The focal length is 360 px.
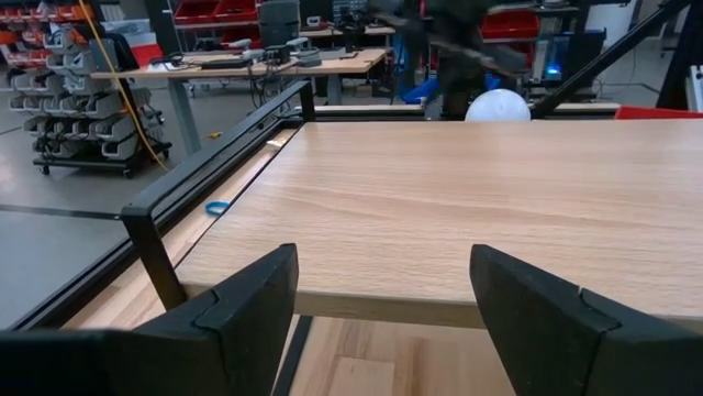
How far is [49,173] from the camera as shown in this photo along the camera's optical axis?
2907 mm

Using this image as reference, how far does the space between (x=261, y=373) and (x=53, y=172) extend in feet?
12.441

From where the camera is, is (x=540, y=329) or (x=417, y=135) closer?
(x=540, y=329)

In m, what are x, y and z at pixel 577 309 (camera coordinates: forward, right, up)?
(0.065, 0.041, -0.020)

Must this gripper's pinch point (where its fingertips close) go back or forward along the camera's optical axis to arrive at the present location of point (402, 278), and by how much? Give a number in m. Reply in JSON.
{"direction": "forward", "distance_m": 0.026}

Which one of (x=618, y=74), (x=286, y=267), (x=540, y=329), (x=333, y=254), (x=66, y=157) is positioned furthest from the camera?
(x=618, y=74)

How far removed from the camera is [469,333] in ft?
0.920

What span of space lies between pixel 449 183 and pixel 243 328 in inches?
6.19

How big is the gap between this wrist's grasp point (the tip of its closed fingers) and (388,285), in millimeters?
26

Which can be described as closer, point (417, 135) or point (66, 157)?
point (417, 135)

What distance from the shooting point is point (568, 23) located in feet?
11.374

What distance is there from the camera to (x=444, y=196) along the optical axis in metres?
0.188

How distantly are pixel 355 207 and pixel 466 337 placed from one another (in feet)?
0.544

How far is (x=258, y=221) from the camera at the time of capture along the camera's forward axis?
177mm

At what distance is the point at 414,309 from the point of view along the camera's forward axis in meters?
0.128

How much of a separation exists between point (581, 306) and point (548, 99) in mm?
720

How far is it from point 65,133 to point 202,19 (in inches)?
103.86

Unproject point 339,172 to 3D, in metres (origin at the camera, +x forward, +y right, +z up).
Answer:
(0.220, -0.009, 0.018)

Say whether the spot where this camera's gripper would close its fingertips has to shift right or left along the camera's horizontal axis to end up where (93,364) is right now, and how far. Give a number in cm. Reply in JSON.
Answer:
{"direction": "left", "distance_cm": 3.6}

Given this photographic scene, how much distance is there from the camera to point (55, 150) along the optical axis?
9.191 feet

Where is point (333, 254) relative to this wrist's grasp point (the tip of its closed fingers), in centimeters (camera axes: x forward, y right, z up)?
(4.0, -1.9, -0.3)

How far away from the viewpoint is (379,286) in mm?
132

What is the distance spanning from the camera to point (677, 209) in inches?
6.61

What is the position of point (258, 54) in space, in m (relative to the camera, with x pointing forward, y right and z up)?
(2.273, -0.616, 0.943)

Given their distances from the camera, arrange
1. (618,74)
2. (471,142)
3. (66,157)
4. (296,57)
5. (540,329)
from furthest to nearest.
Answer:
(618,74), (66,157), (296,57), (471,142), (540,329)

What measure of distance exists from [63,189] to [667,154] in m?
3.374

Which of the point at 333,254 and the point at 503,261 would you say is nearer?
the point at 503,261
